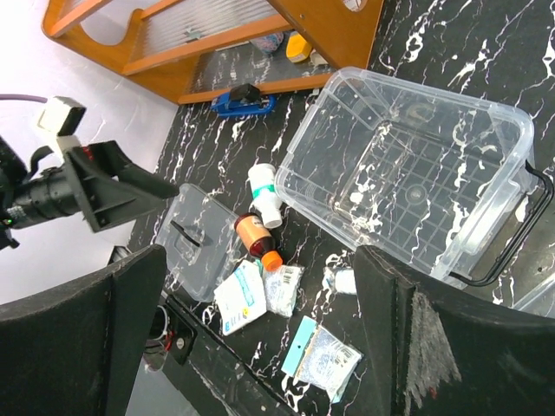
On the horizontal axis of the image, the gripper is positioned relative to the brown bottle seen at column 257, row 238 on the right.
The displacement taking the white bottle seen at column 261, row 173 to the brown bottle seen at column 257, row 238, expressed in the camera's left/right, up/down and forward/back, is 5 mm left, 100 mm down and 29 mm back.
